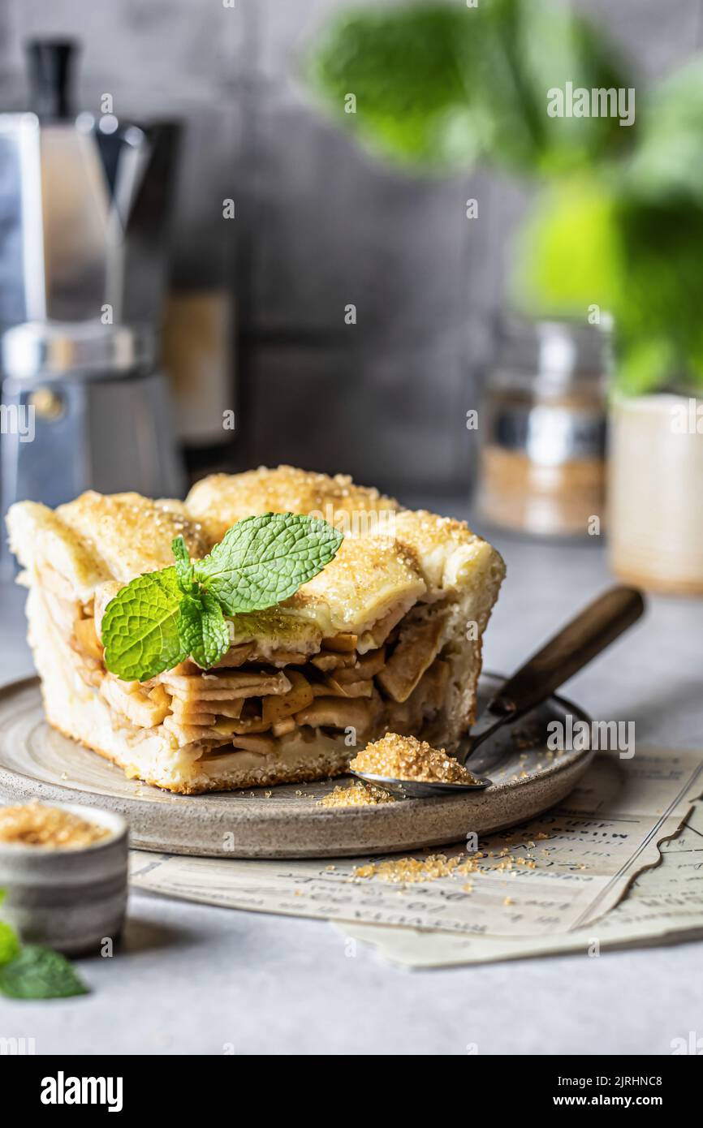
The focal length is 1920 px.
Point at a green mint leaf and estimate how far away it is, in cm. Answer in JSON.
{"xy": [266, 560], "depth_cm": 45.3}
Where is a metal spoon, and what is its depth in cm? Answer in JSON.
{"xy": [534, 684], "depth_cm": 51.1}
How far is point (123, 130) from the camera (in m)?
0.668
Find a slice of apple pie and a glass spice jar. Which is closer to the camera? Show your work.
Slice of apple pie: pixel (262, 653), depth ≈ 45.5 cm
Glass spice jar: pixel (545, 428), depth ≈ 77.9 cm
Depths: 45.5 < 77.9
Closer: slice of apple pie
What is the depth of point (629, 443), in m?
0.724
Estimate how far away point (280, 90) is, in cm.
83.8
